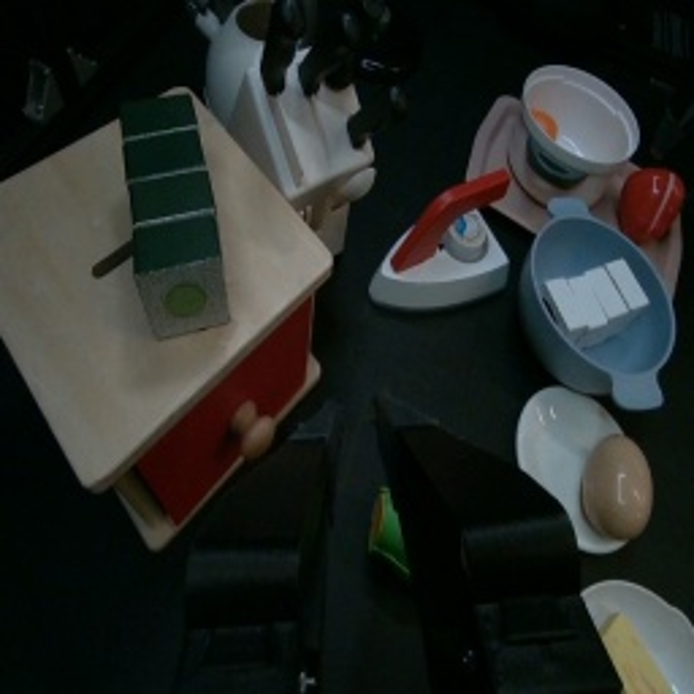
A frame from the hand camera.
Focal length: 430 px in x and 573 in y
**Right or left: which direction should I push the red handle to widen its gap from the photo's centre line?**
right

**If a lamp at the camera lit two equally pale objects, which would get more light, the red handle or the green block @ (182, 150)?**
the green block

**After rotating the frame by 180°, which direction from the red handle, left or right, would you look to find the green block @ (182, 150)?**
right

